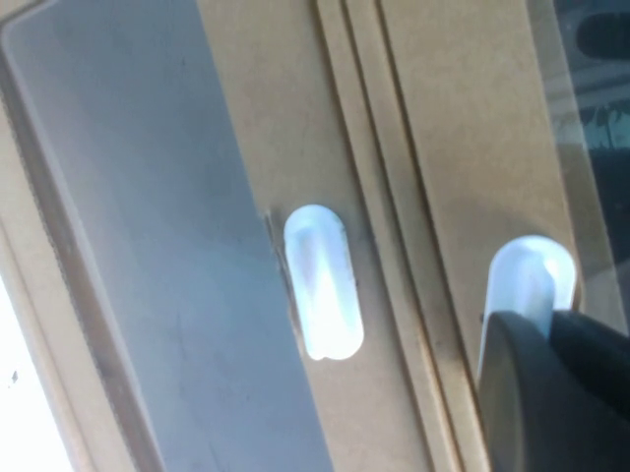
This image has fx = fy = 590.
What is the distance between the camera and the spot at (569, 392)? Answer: 8.4 centimetres
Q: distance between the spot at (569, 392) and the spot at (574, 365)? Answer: 1.3 centimetres
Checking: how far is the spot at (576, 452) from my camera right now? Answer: 6.8 centimetres
